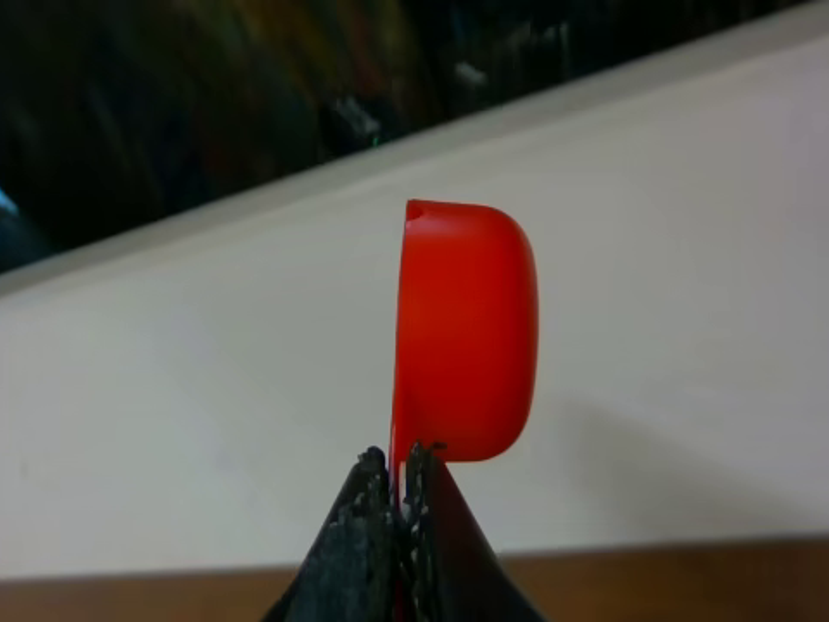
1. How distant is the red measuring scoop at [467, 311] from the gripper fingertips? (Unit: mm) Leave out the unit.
39
